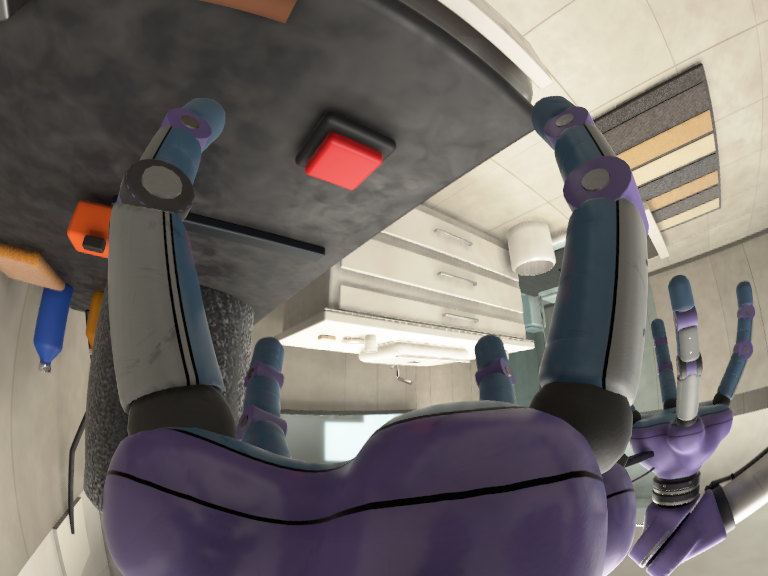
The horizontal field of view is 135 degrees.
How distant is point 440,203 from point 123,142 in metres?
1.909

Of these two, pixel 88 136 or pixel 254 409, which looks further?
pixel 88 136

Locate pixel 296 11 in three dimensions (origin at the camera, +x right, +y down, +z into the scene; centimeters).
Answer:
(-5.6, -17.7, 15.1)

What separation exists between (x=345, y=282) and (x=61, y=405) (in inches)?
58.09

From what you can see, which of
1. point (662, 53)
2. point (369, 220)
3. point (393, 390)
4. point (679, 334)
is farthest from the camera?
point (393, 390)

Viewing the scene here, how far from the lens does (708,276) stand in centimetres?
235.1

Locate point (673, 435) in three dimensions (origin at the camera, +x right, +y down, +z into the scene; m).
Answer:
(0.267, 0.136, 0.194)

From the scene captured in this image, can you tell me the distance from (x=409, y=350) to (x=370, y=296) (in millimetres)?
437

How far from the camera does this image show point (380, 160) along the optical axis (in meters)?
0.266

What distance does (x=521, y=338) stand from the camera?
2228mm

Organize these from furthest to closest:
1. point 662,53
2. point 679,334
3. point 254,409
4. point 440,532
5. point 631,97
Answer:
point 631,97 > point 662,53 > point 679,334 > point 254,409 > point 440,532

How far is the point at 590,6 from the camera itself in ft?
2.217

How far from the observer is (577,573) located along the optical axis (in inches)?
0.74

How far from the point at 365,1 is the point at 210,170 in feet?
0.772

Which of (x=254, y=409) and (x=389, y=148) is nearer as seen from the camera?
(x=254, y=409)

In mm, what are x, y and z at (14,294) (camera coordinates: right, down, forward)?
(-1036, 18, 485)

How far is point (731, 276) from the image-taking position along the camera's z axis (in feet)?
6.876

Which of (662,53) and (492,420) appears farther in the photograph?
(662,53)

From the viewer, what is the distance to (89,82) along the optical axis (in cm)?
15.5

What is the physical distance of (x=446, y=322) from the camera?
179.3 cm

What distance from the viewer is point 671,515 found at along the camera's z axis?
181 millimetres

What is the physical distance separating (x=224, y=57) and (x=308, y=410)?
2.172 m

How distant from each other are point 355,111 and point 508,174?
1.692 meters
